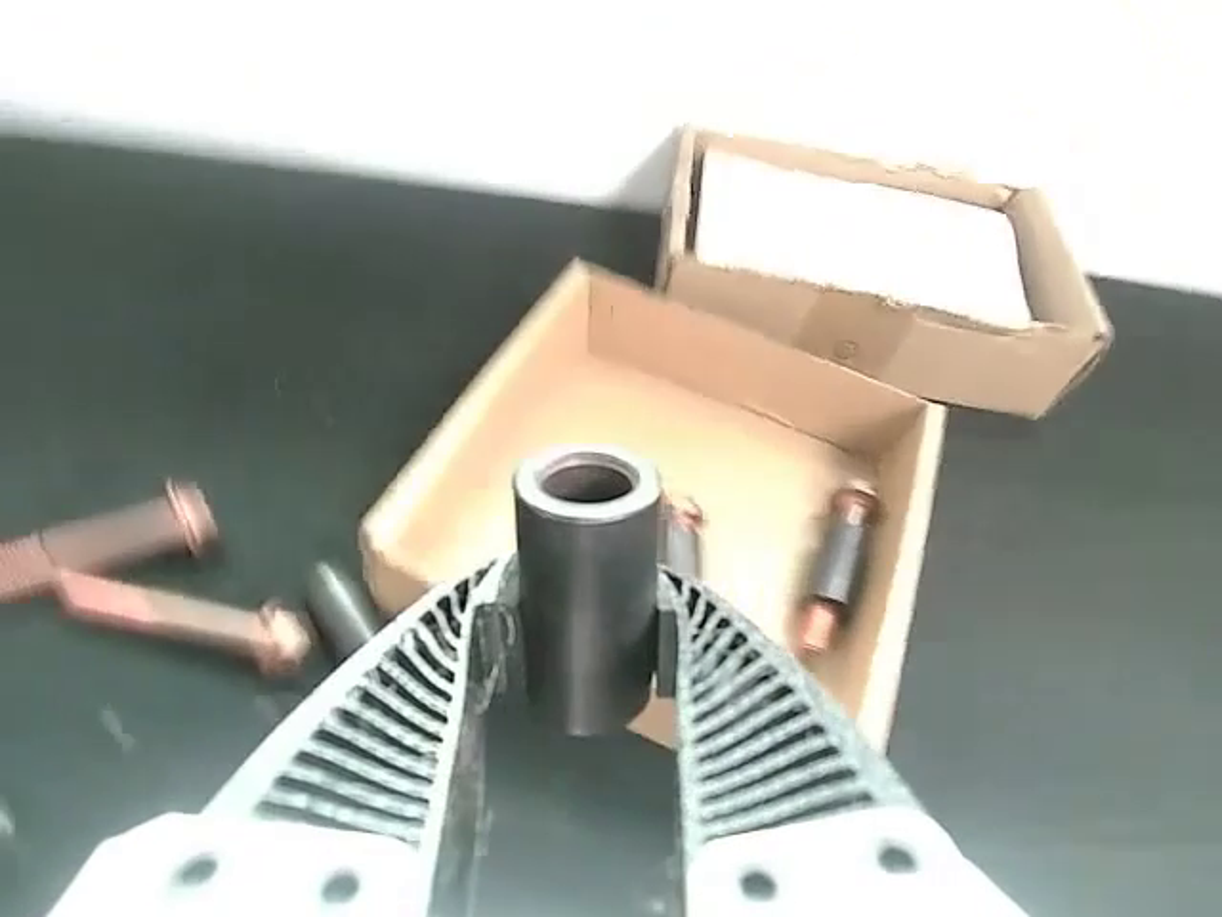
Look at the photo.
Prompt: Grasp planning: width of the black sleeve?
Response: 1.8 cm

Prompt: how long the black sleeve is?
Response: 4.1 cm

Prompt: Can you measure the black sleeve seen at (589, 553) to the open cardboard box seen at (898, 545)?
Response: 20.6 cm

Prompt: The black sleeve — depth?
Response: 11.0 cm

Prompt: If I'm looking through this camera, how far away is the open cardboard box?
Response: 28.9 cm

